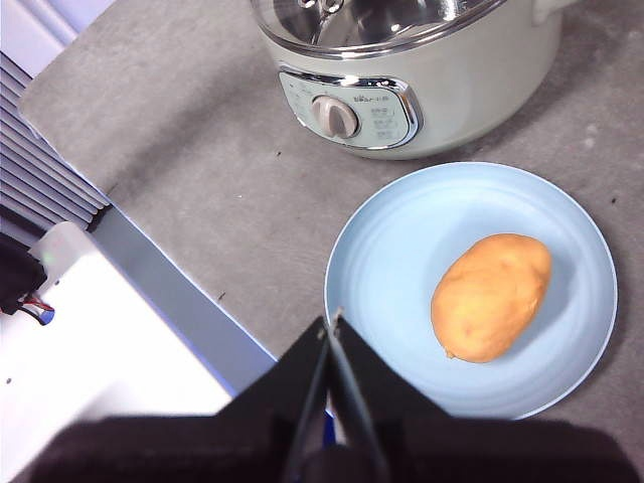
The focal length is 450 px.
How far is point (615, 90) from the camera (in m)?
0.378
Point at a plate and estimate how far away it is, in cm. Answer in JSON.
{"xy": [397, 263], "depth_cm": 36.8}
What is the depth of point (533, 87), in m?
0.365
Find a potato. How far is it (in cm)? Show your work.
Position in the image: (491, 296)
Opposite edges: (445, 350), (536, 238)
Size in pixels = sqrt((536 - 445)^2 + (350 - 238)^2) = 144 px
Real size: about 9.3 cm
Depth = focal length * real size / size in pixels = 450 * 9.3 / 144 = 29.1 cm
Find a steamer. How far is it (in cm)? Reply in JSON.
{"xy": [403, 71], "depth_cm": 30.5}
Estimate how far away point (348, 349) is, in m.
0.107
